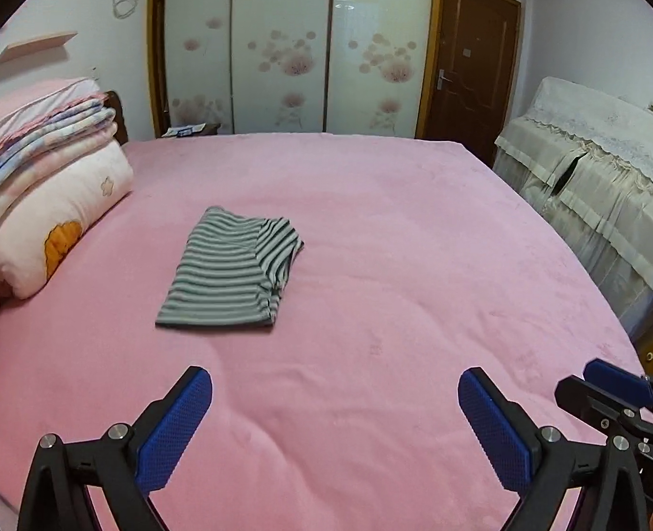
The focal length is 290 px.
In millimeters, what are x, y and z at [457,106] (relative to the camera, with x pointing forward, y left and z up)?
(2422, -1271, 1595)

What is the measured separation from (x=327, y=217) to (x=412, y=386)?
51.5 centimetres

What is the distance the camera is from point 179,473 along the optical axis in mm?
293

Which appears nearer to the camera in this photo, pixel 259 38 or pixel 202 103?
pixel 259 38

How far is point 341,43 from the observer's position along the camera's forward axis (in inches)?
64.88

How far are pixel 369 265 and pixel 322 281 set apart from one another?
111 millimetres

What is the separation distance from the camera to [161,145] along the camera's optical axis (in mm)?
1446

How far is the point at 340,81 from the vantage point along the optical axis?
184.0 centimetres

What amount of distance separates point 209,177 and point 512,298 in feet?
3.515

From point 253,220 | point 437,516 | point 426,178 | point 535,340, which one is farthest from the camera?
point 426,178

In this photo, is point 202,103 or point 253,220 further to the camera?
point 202,103

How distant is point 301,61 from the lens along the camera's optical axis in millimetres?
1746

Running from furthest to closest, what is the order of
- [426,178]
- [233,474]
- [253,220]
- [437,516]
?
[426,178] > [253,220] > [233,474] > [437,516]

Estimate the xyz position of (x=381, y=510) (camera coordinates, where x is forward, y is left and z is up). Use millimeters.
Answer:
(259, -65, -289)

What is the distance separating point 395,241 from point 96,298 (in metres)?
0.735

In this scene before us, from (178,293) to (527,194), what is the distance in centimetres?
176.0

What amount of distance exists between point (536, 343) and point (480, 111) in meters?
2.865

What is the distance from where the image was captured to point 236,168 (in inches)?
43.83

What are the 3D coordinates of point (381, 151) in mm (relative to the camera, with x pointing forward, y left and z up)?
(1294, -251, 533)

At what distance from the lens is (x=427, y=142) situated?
146.6 centimetres

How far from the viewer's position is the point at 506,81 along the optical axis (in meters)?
2.167

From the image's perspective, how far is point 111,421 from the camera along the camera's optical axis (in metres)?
0.332

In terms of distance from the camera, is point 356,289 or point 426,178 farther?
point 426,178
